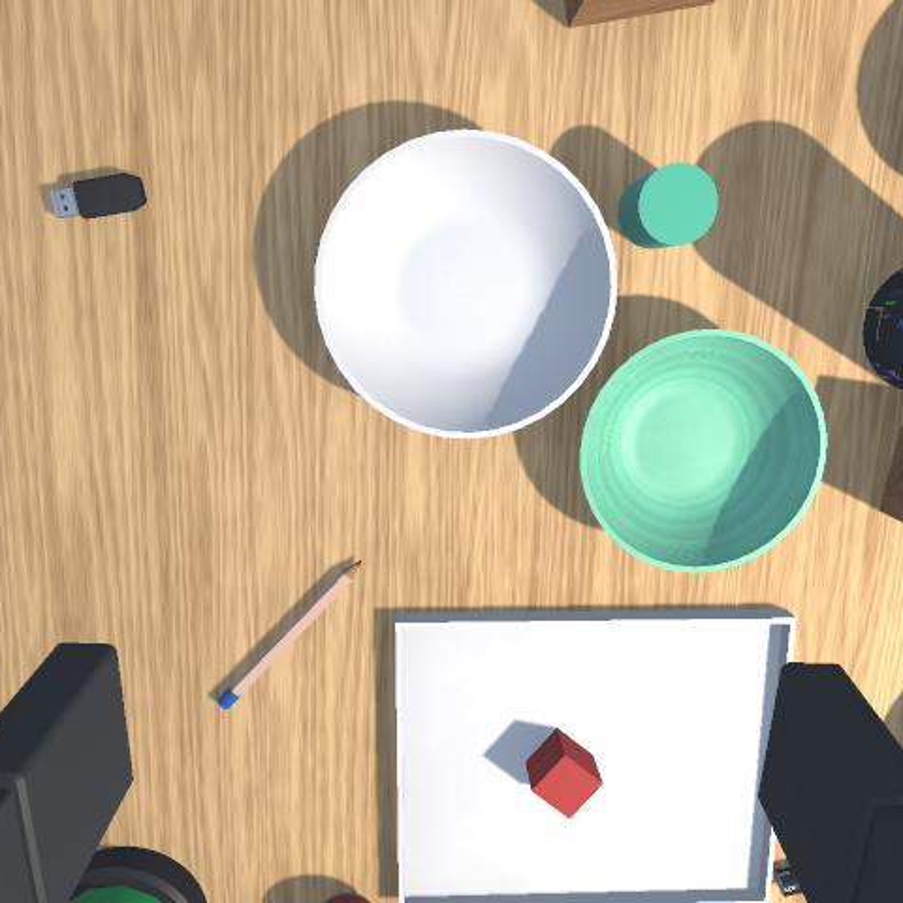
> Is it an upward or downward move in the gripper's image to point at the cylinder at (668, 205)? Reply in plain English.
Move the hand up.
> How far must the end effector travel sideways and vertically to aim directly at the plug? I need it in meters. Reply in plain English.
Correction is 0.166 meters left and 0.051 meters up.
> Gripper needs to face the bowl at (465, 285). What's the shift across and up/down? I need it in meters. Reply in plain English.
The offset is 0.003 meters right and 0.010 meters up.
> In the tool frame, what is the left/right and up/down move toward the block at (563, 774)? I need it in meters. Reply in plain English.
Shift 0.055 meters right and 0.234 meters down.
> Tell me whether the jaws would still fall short of the bowl at (465, 285) once pushed 0.6 meters along their axis. (yes/no)
no
